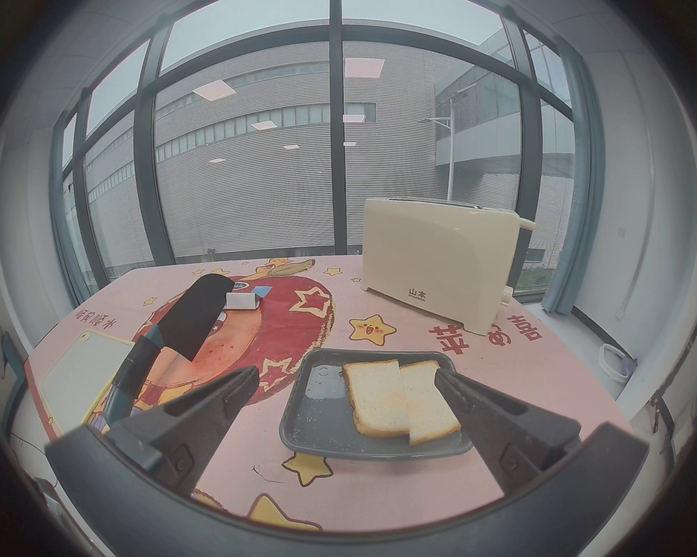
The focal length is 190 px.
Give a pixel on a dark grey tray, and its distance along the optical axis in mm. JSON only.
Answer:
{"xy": [319, 427], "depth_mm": 134}

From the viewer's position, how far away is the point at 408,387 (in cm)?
15.6

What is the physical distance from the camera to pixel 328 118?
90.1cm

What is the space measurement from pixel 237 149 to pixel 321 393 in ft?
4.57

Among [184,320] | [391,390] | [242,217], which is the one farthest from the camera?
[242,217]

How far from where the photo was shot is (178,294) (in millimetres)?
344

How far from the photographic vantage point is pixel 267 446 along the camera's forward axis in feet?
0.39

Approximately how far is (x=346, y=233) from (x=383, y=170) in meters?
0.43

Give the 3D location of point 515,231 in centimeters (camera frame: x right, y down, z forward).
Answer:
(19.4, -5.7, 16.8)

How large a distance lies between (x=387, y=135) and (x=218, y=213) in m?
1.20

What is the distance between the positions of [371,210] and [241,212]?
3.860 feet

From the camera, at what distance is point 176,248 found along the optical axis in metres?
1.20

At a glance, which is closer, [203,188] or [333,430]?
[333,430]

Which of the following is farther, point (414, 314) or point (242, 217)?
point (242, 217)

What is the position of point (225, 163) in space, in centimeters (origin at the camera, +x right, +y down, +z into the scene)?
(-78.8, -76.4, 97.6)

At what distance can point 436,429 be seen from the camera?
0.385 ft

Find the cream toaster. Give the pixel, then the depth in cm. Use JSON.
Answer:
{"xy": [436, 260], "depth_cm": 23.5}

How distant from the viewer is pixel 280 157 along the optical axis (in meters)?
0.99

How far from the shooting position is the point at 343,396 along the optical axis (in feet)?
0.54
